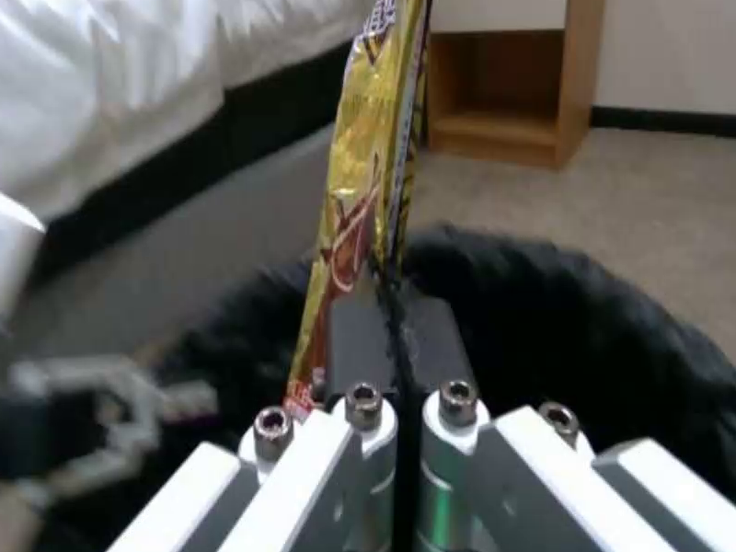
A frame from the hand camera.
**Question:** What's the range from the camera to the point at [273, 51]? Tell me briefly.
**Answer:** The camera is 3.0 feet from the point at [273, 51].

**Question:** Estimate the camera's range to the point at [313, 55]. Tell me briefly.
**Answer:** It's roughly 3.3 feet from the lens.

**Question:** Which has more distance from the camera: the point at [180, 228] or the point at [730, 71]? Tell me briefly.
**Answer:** I think the point at [730, 71].

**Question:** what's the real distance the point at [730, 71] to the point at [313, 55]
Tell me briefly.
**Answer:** About 3.6 feet, straight-line.

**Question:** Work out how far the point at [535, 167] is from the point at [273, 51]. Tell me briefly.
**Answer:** About 2.5 feet apart.

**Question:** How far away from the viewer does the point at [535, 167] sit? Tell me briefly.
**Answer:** Maybe 4.2 feet.

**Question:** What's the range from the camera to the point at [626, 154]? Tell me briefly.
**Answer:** 4.2 feet.

